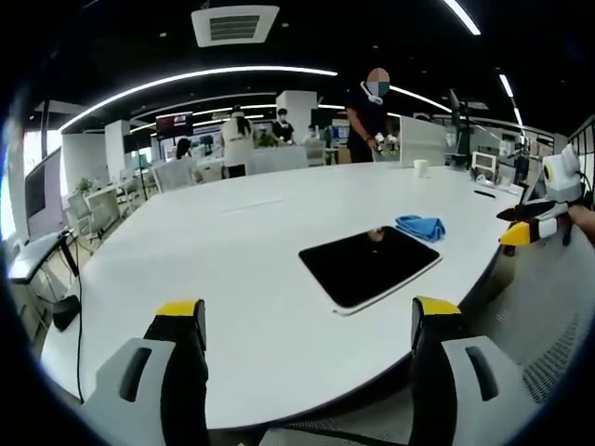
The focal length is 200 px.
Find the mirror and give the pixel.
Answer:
(370, 265)

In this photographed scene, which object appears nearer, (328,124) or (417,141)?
(417,141)

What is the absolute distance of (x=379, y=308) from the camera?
8.84 inches

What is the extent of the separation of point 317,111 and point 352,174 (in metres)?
3.852

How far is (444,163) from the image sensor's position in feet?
4.883

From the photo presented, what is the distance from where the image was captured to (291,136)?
4647mm

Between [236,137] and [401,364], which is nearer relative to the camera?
[401,364]

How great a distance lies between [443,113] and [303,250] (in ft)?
23.210

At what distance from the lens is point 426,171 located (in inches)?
40.66

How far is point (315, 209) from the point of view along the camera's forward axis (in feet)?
1.860

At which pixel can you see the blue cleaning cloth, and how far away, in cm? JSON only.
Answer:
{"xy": [420, 227], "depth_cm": 38.4}

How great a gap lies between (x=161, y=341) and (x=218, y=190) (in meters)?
0.918

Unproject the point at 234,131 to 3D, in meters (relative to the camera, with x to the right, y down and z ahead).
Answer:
(-0.893, -1.093, 2.214)

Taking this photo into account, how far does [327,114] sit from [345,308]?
4.863 metres

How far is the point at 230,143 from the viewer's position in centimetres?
223.5

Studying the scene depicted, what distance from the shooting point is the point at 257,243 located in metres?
0.400

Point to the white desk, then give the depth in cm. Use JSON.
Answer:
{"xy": [232, 269], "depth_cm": 31.7}

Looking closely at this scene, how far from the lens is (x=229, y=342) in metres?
0.182

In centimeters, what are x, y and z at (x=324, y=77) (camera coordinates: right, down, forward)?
(59.2, -423.3, 483.5)

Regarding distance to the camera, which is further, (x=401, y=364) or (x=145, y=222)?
(x=145, y=222)
